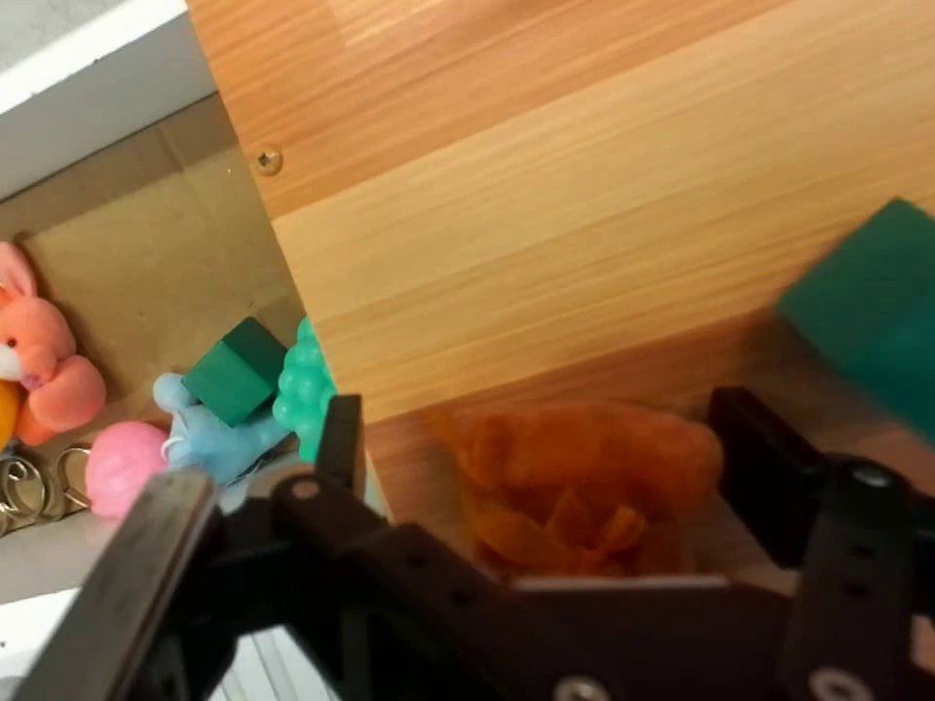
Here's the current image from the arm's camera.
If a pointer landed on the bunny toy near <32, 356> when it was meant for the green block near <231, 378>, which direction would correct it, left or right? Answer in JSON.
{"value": "right"}
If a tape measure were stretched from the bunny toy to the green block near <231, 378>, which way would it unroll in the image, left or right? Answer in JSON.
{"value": "right"}
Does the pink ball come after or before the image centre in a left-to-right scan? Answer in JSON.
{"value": "before"}
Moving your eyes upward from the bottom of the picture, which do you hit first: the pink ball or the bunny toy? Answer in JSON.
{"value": "the pink ball"}
